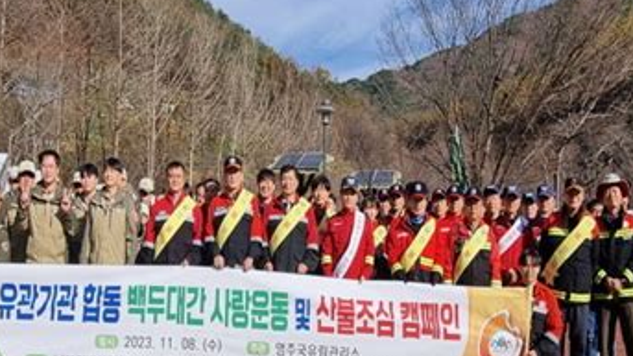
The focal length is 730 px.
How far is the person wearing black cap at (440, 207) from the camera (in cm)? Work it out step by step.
Edge pixels: (438, 189), (439, 220)
Actual size ~ 30.5 cm
Size in pixels = sqrt((439 - 438)**2 + (220 - 189)**2) = 31 px
Depth = focal length * actual size / size in pixels = 730 * 30.5 / 31 = 718.2 cm
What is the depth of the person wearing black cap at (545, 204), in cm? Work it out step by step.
Edge pixels: (544, 184), (546, 219)
Actual size ~ 36.9 cm
Size in pixels = sqrt((546 - 544)**2 + (219 - 184)**2) = 35 px
Depth = focal length * actual size / size in pixels = 730 * 36.9 / 35 = 769.6 cm
